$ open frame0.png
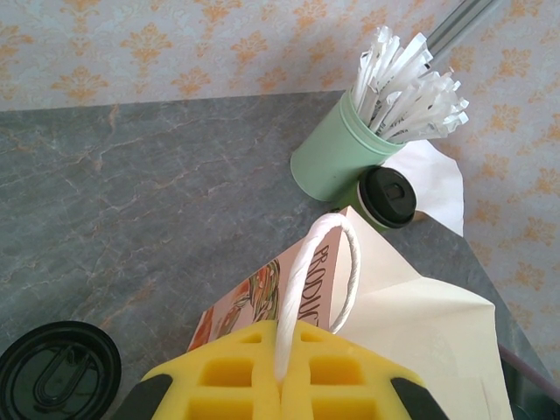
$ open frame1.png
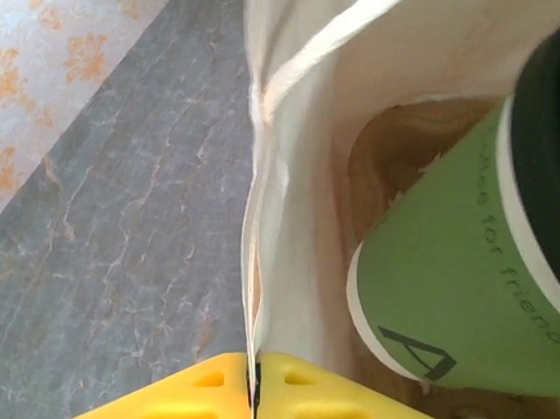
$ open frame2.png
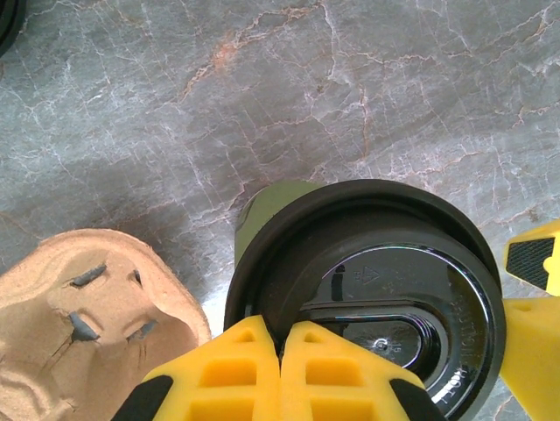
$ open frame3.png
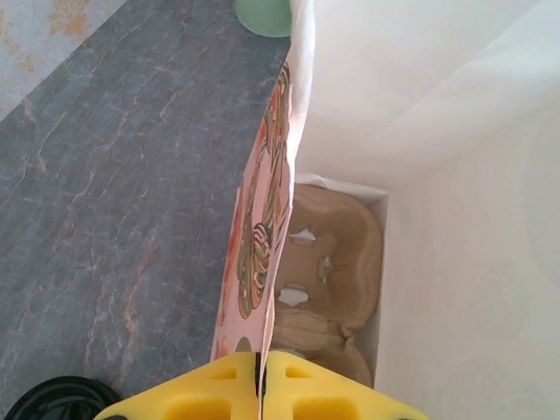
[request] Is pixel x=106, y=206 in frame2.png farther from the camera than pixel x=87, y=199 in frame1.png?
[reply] No.
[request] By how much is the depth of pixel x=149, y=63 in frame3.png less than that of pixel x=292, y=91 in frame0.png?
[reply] 167 mm.
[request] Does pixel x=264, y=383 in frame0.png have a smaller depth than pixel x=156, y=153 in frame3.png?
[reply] Yes.
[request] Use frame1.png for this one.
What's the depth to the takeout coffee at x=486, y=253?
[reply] 105 mm.
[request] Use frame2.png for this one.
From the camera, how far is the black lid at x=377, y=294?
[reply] 94 mm.
